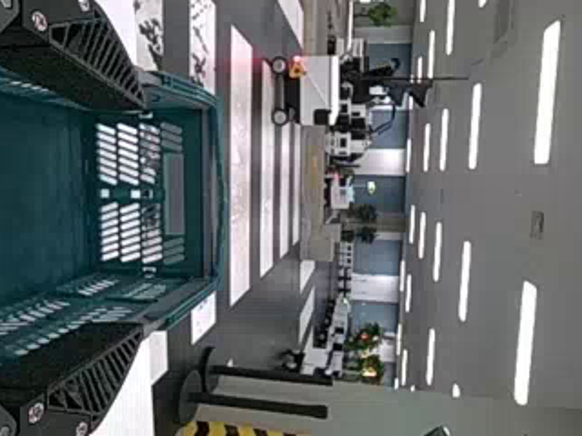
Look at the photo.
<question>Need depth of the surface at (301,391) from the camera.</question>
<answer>around 289.0 cm</answer>
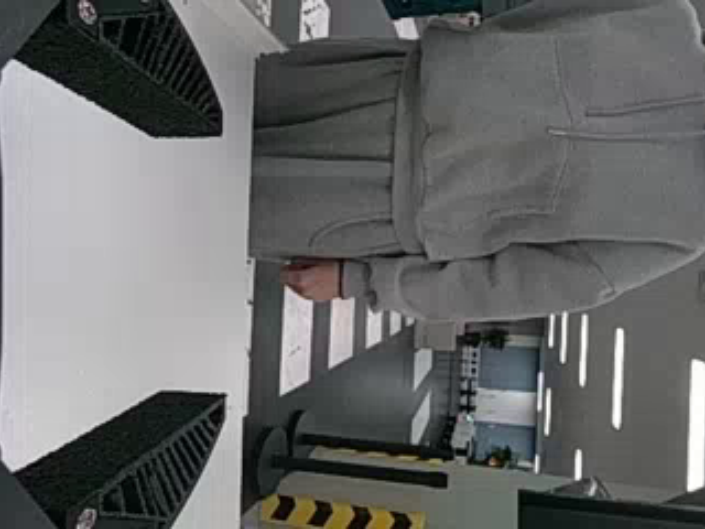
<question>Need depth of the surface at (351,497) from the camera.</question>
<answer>around 237.5 cm</answer>
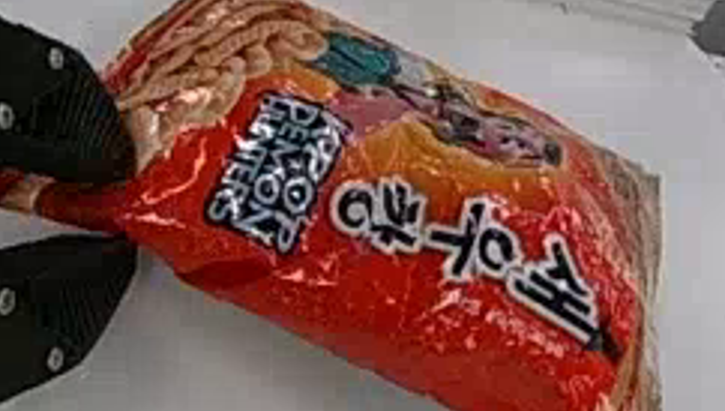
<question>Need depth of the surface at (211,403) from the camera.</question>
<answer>around 19.3 cm</answer>
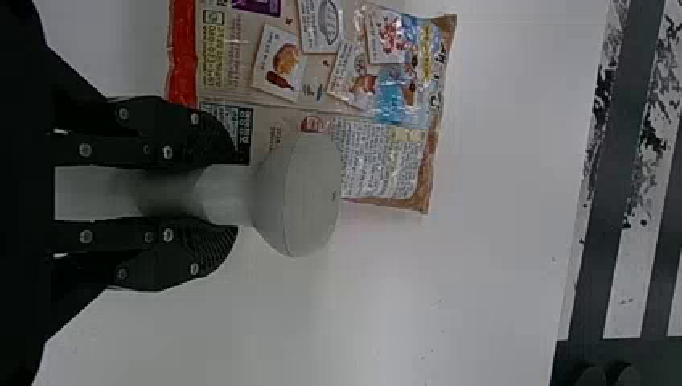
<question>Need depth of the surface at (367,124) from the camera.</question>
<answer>around 26.1 cm</answer>
